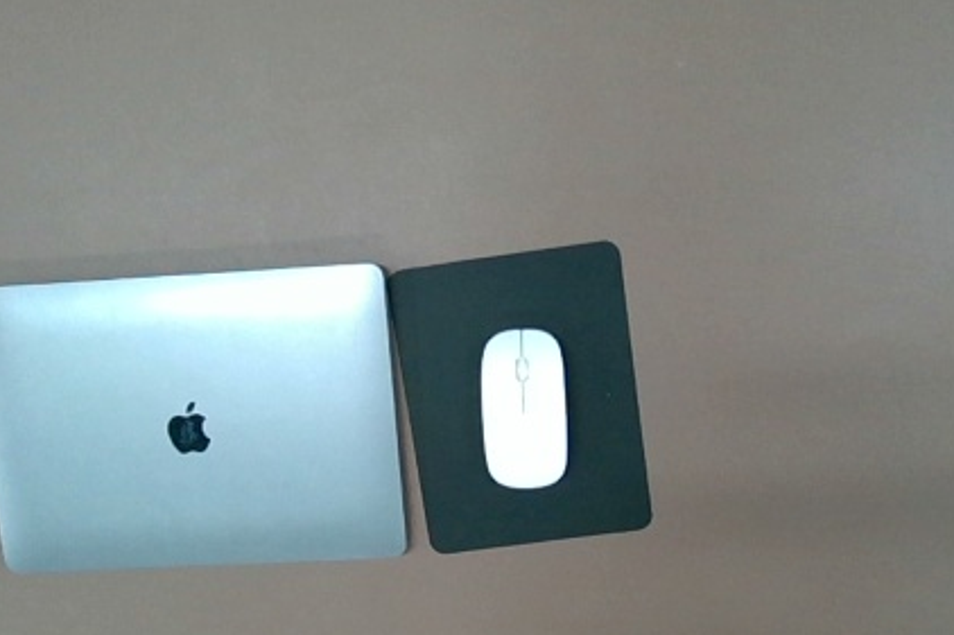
**Question:** To help someone find the silver laptop, should I tell them to look left of the white mouse in the image?
**Answer:** yes

**Question:** If this shot were printed on clear film and looked at from the front, would the silver laptop appear on the right or left of the white mouse?
**Answer:** left

**Question:** Which of the silver laptop or the white mouse would leave less free room in a box after being packed?
**Answer:** the silver laptop

**Question:** If claim one is that the silver laptop is narrower than the white mouse and claim two is that the silver laptop is wider than the white mouse, which is mistaken, claim two or claim one?
**Answer:** claim one

